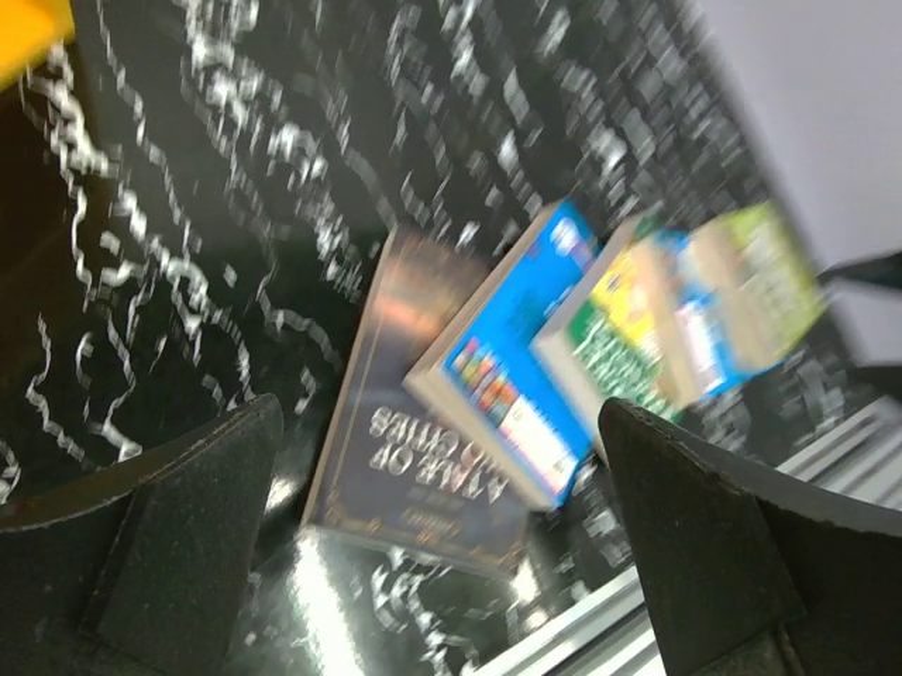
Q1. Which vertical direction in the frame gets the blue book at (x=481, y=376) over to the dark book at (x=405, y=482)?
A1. down

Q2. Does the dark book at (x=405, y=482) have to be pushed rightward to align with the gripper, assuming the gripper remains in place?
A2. yes

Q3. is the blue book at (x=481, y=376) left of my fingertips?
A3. no

